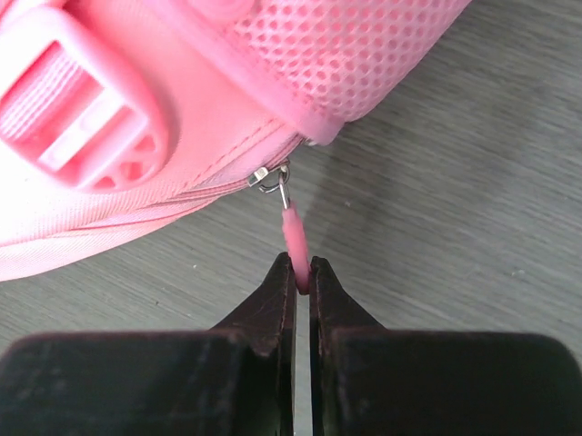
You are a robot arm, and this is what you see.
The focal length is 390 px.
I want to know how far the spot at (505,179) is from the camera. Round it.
14 centimetres
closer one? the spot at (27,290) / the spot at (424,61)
the spot at (424,61)
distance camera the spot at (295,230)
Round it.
13 centimetres
